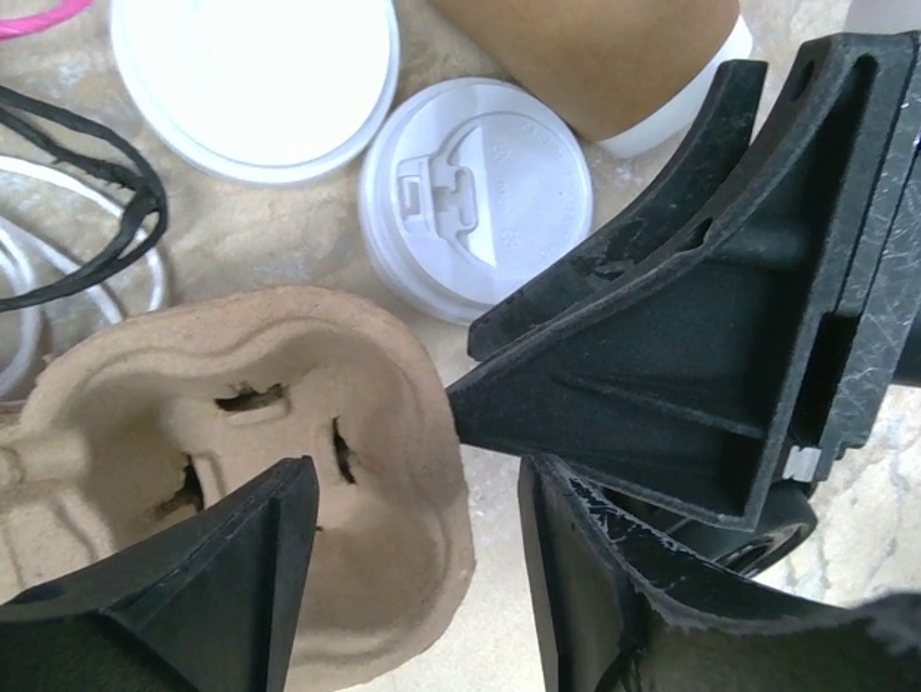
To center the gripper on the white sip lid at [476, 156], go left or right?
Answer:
The answer is right.
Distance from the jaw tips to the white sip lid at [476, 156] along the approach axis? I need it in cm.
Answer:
12.3cm more.
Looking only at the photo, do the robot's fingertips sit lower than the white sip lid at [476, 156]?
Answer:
Yes.
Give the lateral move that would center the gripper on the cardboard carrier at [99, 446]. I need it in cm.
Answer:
Maybe 8.2cm left.
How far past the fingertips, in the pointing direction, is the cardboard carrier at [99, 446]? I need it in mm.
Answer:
11mm more.
